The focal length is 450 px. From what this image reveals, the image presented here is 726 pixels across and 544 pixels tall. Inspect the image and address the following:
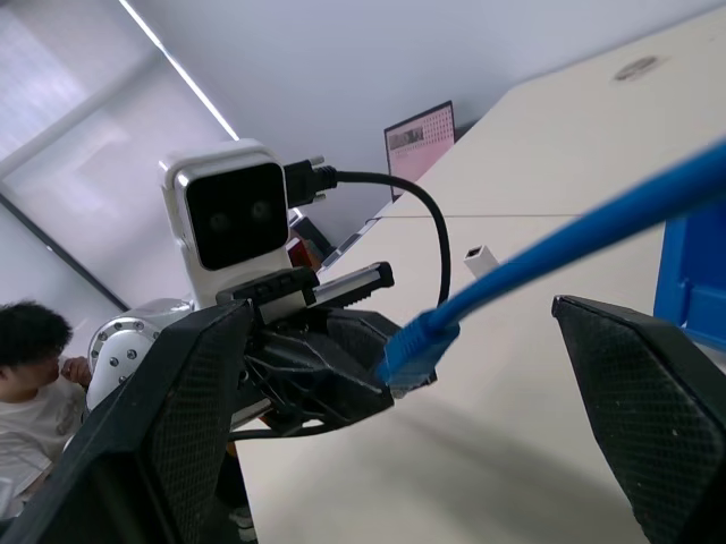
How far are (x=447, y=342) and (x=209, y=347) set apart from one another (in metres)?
0.049

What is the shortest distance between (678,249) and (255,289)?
19.1 centimetres

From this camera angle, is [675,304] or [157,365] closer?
[157,365]

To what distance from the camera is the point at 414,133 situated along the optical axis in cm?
97.8

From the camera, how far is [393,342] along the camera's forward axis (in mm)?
101

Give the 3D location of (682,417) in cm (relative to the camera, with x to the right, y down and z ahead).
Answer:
(4.6, 2.0, 6.3)

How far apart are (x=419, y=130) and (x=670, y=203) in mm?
965

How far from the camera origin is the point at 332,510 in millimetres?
318

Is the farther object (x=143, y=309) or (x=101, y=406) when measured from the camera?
(x=143, y=309)

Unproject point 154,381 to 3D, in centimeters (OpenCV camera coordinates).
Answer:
(-3.0, 1.6, 6.5)

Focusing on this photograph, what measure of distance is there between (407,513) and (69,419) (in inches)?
52.41

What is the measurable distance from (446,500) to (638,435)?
21.8cm

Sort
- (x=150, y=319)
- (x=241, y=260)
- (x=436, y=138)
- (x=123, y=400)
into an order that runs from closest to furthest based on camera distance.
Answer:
1. (x=123, y=400)
2. (x=241, y=260)
3. (x=150, y=319)
4. (x=436, y=138)

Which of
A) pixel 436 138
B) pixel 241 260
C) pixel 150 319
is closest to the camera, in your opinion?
pixel 241 260

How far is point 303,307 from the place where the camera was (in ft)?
0.585

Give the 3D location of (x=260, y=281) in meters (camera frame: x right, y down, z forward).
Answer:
(-0.039, 0.003, 0.178)

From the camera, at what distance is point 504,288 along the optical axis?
0.074 m

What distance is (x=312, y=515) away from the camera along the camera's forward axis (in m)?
0.327

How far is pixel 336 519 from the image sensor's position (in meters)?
0.309

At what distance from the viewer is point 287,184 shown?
195mm

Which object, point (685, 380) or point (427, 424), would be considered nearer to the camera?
point (685, 380)

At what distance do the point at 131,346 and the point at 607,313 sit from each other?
0.243 m

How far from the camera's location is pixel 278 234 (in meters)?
0.190
